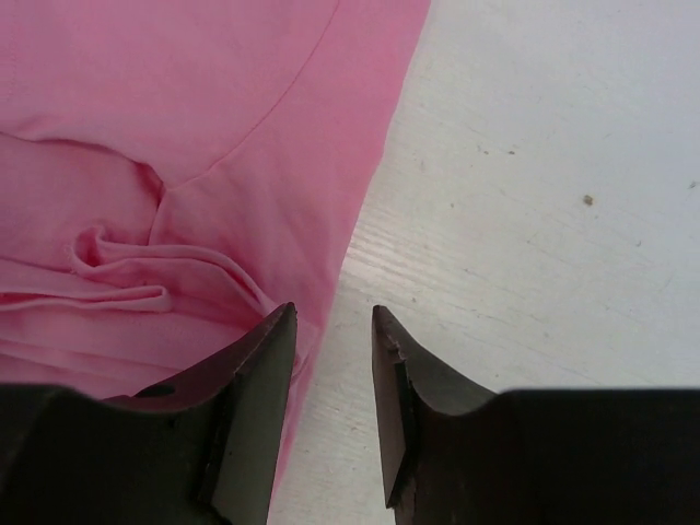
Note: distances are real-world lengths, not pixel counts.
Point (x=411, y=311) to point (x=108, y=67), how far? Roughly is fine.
About 19 centimeters.
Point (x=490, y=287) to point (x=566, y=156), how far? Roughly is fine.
About 9 centimeters.
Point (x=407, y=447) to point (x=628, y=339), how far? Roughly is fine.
About 25 centimeters.
